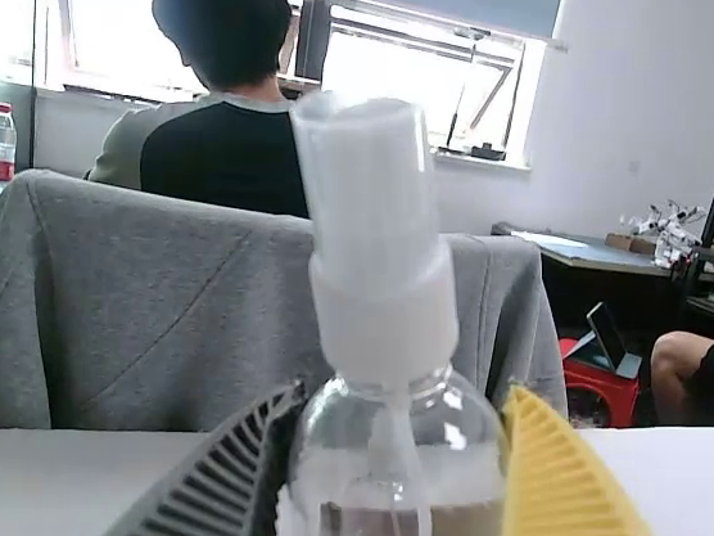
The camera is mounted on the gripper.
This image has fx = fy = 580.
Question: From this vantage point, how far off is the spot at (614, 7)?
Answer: 2.17 metres

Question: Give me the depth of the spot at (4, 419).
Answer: 0.44 metres

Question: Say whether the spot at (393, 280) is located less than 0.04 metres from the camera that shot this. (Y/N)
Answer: N

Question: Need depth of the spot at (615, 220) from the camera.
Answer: 2.36 metres

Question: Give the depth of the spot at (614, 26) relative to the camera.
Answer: 2.19 metres

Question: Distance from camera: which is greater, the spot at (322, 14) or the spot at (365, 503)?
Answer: the spot at (322, 14)

